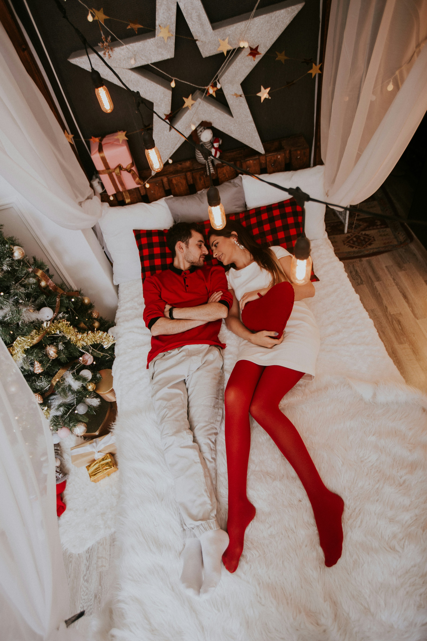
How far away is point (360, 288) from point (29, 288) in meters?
2.19

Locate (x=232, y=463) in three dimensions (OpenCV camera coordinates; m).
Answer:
(0.08, 0.59, 1.41)

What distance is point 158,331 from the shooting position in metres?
1.88

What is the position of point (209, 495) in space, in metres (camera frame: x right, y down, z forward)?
(-0.02, 0.72, 1.38)

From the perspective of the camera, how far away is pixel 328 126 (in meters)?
2.04

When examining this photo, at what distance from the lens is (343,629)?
3.51 ft

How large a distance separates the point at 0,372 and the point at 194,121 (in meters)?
1.94

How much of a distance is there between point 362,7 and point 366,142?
538 mm

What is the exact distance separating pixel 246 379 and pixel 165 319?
59 centimetres

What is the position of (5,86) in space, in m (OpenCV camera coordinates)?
(-0.96, -1.08, 1.56)

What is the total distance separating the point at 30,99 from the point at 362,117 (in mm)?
1714

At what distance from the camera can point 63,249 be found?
88.6 inches

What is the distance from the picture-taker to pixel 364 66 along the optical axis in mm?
1558

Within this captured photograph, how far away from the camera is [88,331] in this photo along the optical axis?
207 cm

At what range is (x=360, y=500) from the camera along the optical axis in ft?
4.17

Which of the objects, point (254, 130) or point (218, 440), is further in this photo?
point (254, 130)

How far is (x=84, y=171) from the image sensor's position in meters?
2.45

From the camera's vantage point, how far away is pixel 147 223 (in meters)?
2.31

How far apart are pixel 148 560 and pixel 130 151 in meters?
2.43

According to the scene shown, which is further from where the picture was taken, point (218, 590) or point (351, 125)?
point (351, 125)

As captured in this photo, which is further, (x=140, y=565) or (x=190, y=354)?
(x=190, y=354)

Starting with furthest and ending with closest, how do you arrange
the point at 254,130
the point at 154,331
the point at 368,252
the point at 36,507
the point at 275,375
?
the point at 368,252, the point at 254,130, the point at 154,331, the point at 275,375, the point at 36,507

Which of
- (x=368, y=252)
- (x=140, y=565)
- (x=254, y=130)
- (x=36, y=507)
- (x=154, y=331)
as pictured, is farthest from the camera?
(x=368, y=252)
